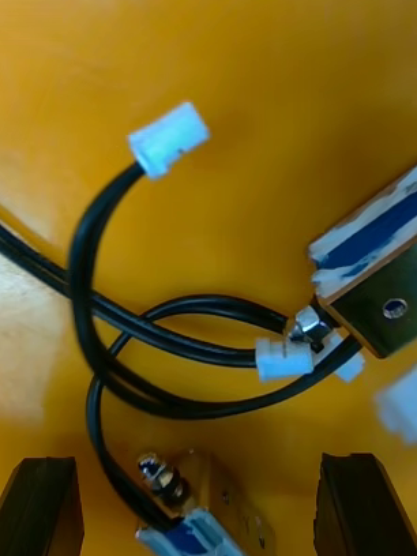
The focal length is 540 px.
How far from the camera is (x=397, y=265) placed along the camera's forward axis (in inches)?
2.62

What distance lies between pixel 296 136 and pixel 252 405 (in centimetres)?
4.9

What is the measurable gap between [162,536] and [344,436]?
0.038 meters

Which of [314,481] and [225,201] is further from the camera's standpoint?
[314,481]

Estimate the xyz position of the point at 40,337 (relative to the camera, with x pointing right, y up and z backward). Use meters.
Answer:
(-0.030, -0.010, -0.095)

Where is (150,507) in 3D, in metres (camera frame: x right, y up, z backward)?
(-0.010, -0.041, -0.100)

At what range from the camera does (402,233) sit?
0.223 ft

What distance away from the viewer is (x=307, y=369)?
0.082 meters

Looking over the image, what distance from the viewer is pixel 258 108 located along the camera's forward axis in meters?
0.072

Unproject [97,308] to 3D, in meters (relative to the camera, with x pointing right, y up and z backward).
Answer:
(-0.018, -0.005, -0.086)

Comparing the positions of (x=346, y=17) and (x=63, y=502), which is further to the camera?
(x=63, y=502)

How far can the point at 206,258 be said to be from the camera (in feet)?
0.279

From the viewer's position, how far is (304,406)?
102mm

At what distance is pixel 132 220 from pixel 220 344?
0.087 ft

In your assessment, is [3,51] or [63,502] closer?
[3,51]

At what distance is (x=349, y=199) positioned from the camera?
79mm

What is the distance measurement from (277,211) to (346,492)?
4.8 cm

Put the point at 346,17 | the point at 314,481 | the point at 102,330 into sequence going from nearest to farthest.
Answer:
1. the point at 346,17
2. the point at 102,330
3. the point at 314,481

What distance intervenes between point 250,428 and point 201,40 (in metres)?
0.071

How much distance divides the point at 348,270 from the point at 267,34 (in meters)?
0.033

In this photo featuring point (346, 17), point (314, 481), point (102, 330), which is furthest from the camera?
point (314, 481)

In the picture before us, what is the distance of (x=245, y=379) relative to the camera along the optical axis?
99 millimetres

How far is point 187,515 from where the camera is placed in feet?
0.325
